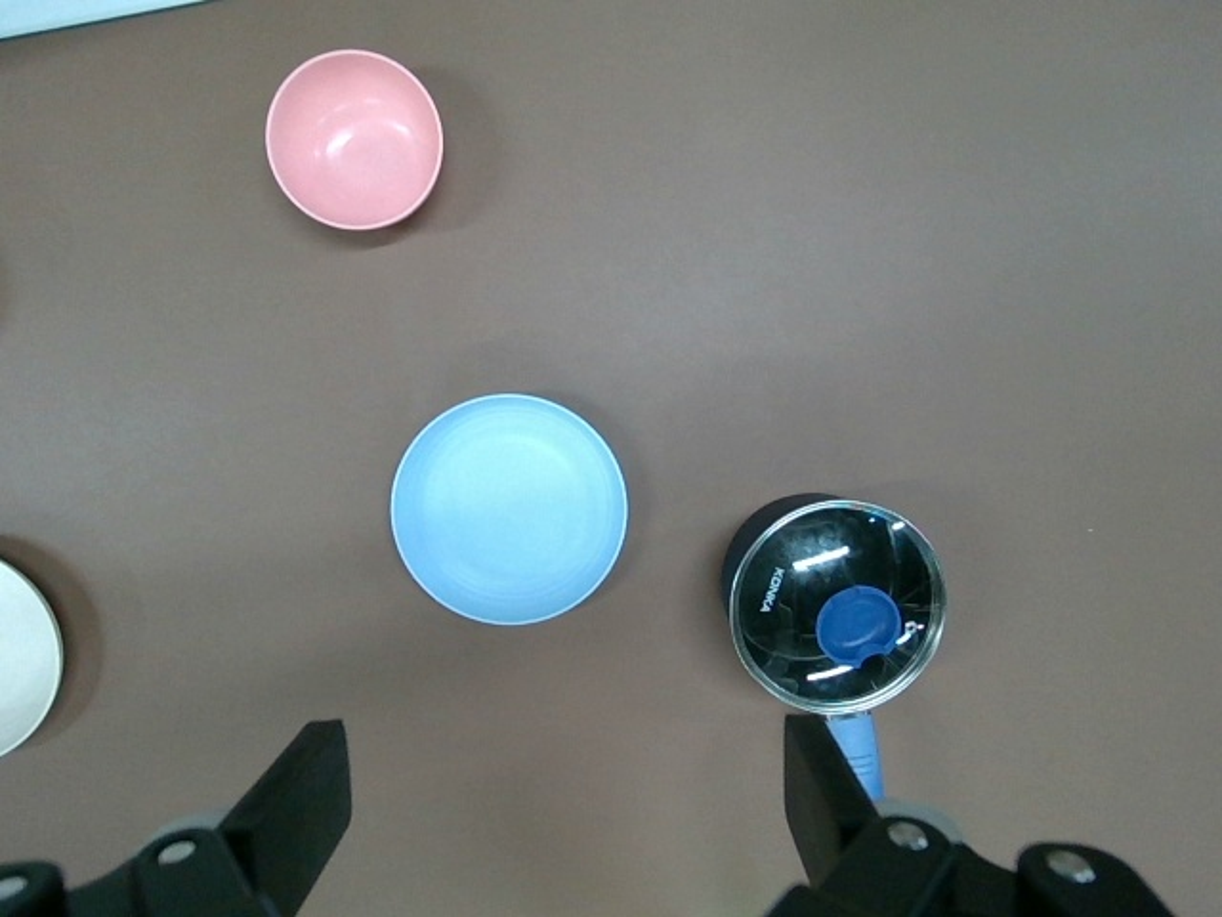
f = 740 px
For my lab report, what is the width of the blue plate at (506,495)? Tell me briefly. Around 19.9 centimetres across.
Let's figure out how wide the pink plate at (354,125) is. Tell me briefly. About 13.6 centimetres.
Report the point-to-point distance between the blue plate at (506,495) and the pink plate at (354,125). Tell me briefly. 33.4 centimetres or so.
